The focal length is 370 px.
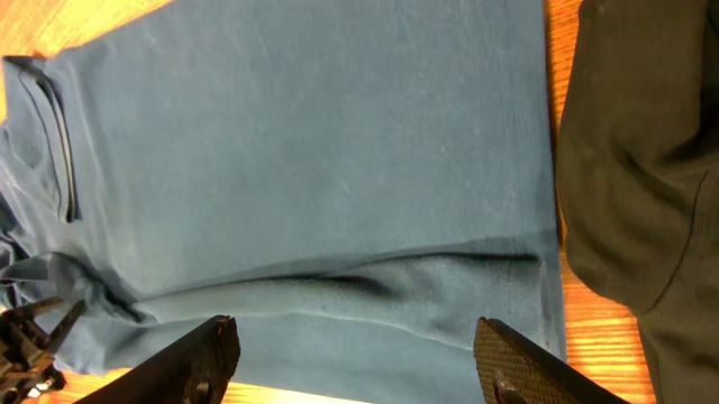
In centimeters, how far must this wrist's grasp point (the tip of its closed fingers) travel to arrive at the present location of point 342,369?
24.5

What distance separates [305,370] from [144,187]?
237mm

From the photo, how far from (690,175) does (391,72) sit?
6.16 inches

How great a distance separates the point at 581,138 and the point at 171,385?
0.603 ft

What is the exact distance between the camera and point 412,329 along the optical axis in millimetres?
268

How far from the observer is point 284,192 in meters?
0.285

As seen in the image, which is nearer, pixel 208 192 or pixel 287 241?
pixel 287 241

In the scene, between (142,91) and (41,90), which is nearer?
(142,91)

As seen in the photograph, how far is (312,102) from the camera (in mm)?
252

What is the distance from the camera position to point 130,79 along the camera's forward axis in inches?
12.78

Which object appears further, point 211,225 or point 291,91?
point 211,225

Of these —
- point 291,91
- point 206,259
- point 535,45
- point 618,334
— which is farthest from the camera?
point 206,259

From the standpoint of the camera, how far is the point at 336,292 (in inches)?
11.22

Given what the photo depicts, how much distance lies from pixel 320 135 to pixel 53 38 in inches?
12.31

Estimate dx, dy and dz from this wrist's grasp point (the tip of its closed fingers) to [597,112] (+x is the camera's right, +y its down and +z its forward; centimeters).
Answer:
(10.7, -7.4, 6.5)

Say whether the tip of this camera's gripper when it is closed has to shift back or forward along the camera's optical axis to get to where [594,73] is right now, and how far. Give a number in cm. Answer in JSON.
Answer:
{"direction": "forward", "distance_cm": 6.1}

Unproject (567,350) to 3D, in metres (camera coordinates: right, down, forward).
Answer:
(0.132, 0.093, 0.225)

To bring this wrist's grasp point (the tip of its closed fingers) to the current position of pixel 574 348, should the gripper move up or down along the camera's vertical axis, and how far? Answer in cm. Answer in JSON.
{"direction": "down", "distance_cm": 5.6}

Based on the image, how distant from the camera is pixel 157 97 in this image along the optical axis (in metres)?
0.316

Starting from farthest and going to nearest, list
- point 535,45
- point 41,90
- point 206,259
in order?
point 41,90, point 206,259, point 535,45

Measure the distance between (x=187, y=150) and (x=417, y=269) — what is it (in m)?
0.222

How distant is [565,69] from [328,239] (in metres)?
0.187

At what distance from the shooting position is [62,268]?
0.455 m

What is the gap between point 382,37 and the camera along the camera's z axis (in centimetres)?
21.9

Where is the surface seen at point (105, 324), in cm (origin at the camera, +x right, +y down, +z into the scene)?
(-32.9, 16.3, 47.2)

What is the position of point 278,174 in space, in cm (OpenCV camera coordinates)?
(-6.0, -2.0, 28.3)

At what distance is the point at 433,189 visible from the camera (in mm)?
233
